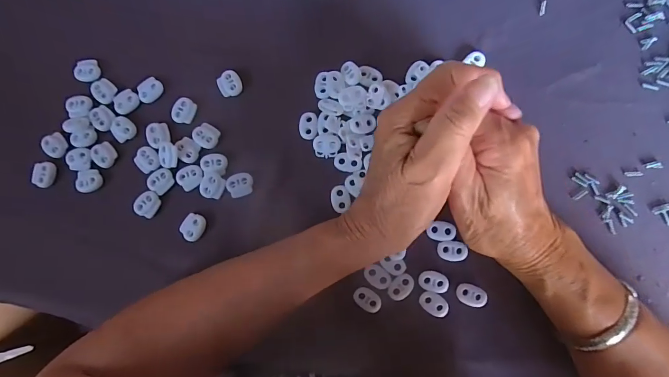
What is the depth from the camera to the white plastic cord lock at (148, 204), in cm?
31.0
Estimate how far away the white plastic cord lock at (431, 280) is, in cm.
28.3
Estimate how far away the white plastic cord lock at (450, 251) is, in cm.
28.4
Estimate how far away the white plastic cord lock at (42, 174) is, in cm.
31.8
